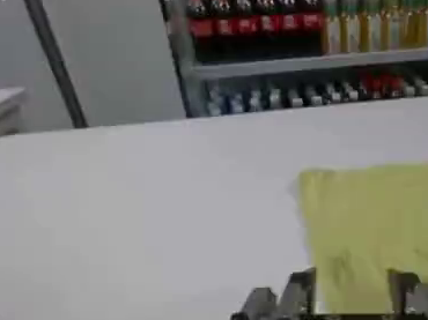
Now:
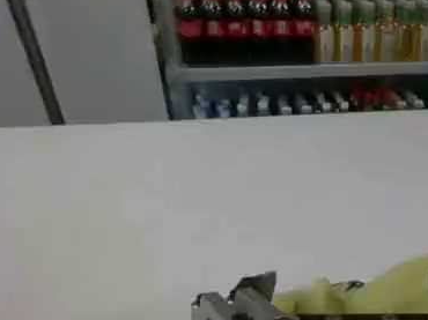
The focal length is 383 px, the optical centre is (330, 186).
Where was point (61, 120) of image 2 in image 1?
[84, 123]
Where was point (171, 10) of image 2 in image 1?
[183, 10]
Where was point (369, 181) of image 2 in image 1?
[377, 166]
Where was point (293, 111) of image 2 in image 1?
[303, 102]
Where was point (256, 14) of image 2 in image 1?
[264, 10]
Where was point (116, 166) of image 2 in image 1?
[148, 163]
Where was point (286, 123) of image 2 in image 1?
[295, 116]
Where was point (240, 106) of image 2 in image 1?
[252, 100]
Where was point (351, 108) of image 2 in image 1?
[360, 96]
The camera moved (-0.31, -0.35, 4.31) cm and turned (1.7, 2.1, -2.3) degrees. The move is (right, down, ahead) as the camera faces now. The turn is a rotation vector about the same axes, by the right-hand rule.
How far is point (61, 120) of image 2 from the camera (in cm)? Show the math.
In image 1: (84, 123)
Lens distortion: small
Corrected for the turn = (84, 123) rotated by (-1.7, -2.1, 2.3) degrees = (68, 123)
Disparity in x = 68 − 61 = 7 px, too small to triangulate
Estimated depth ≈ 174.6 cm
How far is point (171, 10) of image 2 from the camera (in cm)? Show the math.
In image 1: (183, 10)
Lens distortion: small
Corrected for the turn = (183, 10) rotated by (-1.7, -2.1, 2.3) degrees = (176, 15)
Disparity in x = 176 − 171 = 5 px, too small to triangulate
Estimated depth ≈ 118.5 cm
